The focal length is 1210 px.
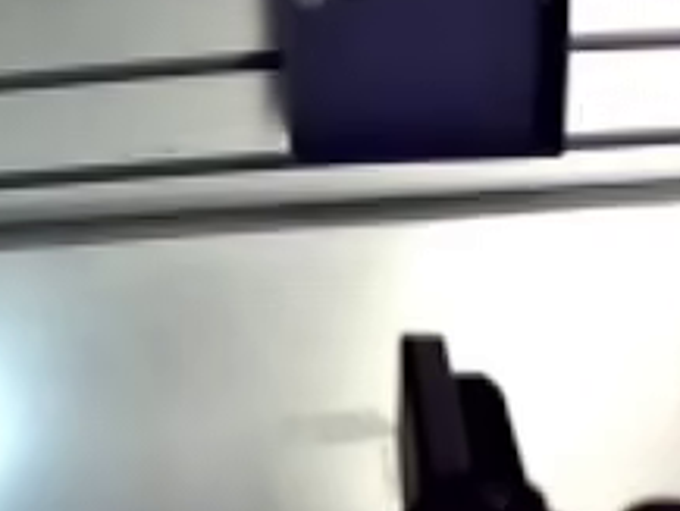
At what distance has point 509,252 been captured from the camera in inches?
23.00

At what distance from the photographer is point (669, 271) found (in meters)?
0.593

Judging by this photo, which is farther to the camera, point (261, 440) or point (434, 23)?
point (261, 440)

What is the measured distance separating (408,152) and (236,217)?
3.53 inches

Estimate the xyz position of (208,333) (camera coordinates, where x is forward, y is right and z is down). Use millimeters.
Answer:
(598, -66, 39)

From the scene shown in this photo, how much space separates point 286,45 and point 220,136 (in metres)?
0.059

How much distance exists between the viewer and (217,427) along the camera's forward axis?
62.4cm

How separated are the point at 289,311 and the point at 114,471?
13.7 centimetres

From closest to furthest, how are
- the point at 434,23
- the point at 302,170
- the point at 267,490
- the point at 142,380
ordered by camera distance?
the point at 434,23
the point at 302,170
the point at 142,380
the point at 267,490

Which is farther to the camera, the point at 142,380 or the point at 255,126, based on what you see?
the point at 142,380

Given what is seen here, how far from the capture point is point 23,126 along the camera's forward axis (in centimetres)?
55.6

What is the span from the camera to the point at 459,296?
0.598 meters

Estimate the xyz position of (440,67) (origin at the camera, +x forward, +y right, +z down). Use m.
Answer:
(0.546, 0.046, -0.086)

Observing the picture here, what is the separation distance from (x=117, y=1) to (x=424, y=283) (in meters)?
0.202

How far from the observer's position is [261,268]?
0.583 meters

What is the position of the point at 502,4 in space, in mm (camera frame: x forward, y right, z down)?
(534, 74, -113)

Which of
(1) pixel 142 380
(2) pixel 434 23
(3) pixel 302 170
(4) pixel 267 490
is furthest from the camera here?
(4) pixel 267 490

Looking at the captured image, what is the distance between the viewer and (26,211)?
57.8 cm

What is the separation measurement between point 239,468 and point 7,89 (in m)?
0.235

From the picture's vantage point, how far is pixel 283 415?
24.46 inches

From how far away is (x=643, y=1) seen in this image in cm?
54.1

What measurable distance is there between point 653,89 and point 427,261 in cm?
13.8
